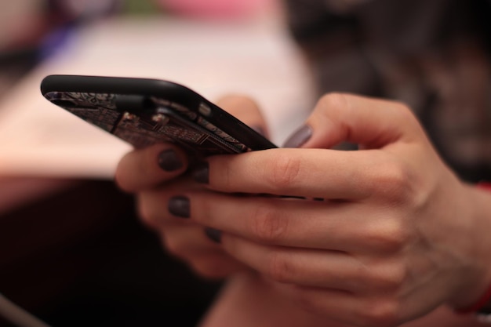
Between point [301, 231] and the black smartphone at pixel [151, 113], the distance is 9 cm.
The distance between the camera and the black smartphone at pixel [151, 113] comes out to 30 cm.
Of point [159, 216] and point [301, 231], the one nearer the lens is point [301, 231].
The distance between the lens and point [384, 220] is 33 cm.
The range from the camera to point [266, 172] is 33 cm.
